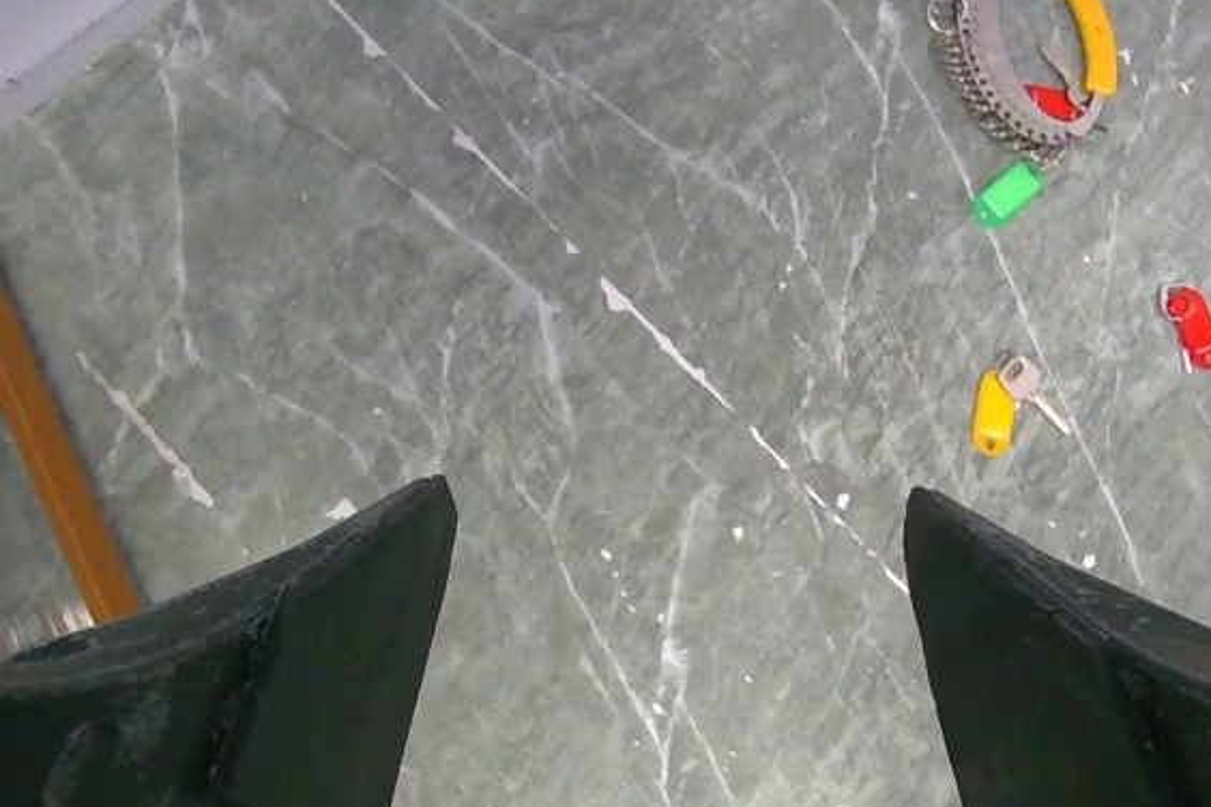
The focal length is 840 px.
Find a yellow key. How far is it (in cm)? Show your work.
Pixel: (995, 411)
Edges: (989, 456), (998, 381)
Size in pixels = sqrt((998 - 989)^2 + (456 - 381)^2) = 76 px
Actual size: about 4.2 cm
Distance from the camera = focal length * actual size / size in pixels = 840 * 4.2 / 76 = 46.4 cm
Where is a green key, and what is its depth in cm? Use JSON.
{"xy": [1018, 185], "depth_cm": 48.0}
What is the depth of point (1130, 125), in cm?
49.8
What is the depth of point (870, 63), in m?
0.488
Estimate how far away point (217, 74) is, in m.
0.453
